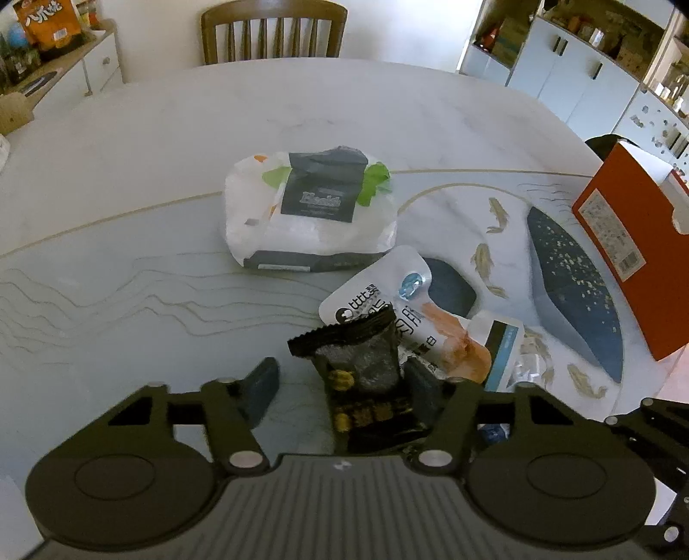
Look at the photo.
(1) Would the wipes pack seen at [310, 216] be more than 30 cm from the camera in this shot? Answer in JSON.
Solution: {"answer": false}
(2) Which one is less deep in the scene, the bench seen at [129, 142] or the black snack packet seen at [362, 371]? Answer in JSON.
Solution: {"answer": "black snack packet"}
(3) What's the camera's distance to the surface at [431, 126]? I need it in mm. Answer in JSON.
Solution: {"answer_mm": 328}
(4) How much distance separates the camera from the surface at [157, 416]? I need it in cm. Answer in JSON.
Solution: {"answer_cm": 7.0}
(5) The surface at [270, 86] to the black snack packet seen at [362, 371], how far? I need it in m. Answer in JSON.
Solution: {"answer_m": 0.360}
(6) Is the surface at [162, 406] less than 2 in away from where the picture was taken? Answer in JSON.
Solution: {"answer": false}
